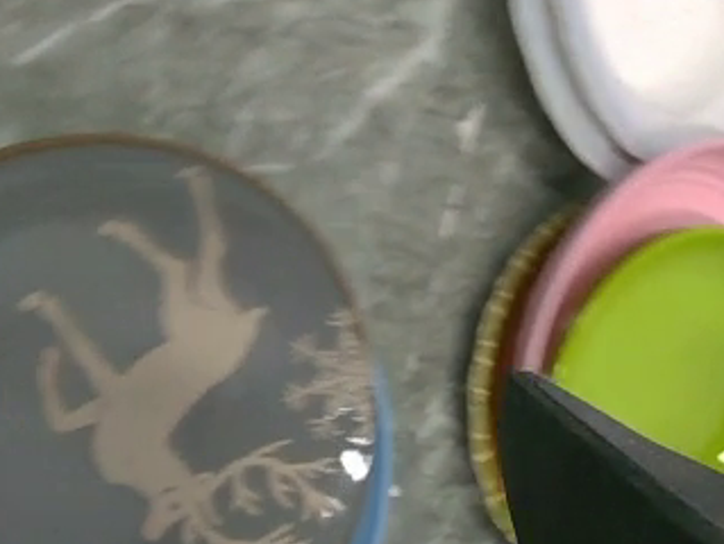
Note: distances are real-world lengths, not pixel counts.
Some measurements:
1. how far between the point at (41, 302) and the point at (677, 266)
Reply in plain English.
The distance is about 26.4 cm.
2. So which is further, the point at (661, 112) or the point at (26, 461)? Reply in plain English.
The point at (661, 112) sits farther back.
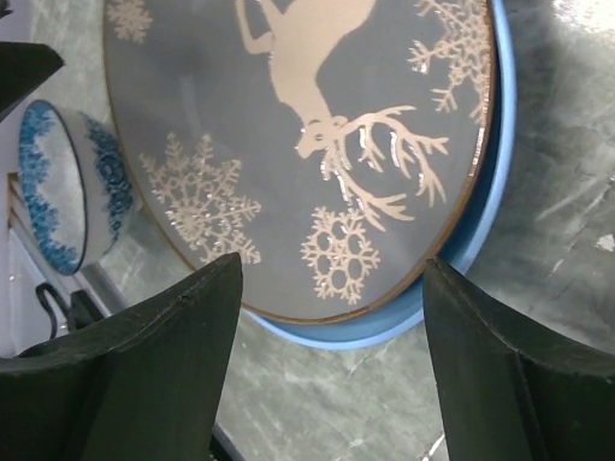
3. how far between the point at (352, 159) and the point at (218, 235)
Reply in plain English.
The distance is about 9.5 cm.
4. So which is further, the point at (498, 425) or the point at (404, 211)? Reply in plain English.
The point at (404, 211) sits farther back.
